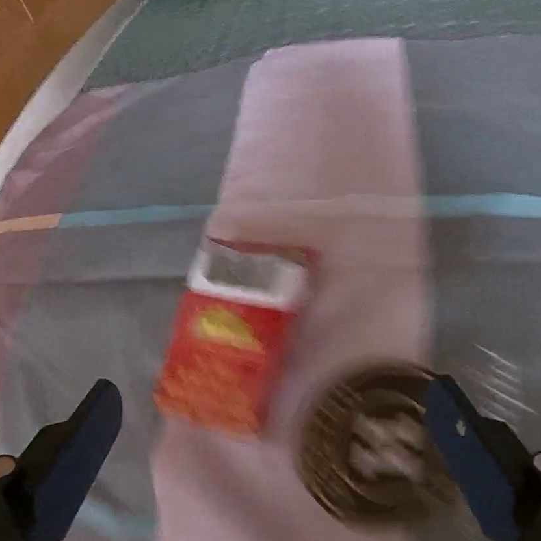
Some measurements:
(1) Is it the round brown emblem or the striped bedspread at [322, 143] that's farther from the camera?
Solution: the striped bedspread
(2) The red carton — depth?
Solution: 0.182 meters
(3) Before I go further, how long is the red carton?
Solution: 0.088 meters
